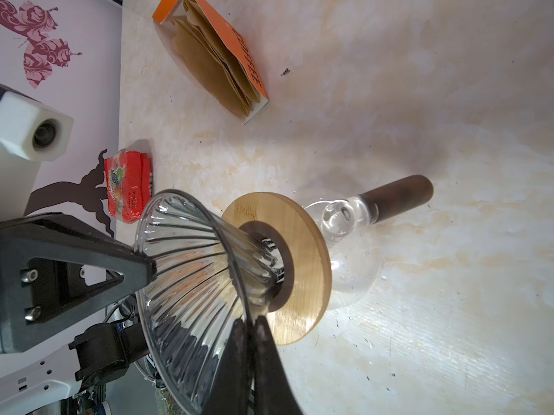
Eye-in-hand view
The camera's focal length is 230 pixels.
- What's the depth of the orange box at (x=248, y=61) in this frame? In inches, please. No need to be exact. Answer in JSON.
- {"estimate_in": 11}
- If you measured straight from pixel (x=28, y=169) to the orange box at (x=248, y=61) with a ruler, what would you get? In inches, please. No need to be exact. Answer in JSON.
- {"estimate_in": 10}
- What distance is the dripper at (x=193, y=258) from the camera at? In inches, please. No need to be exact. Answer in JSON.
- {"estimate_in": 6}
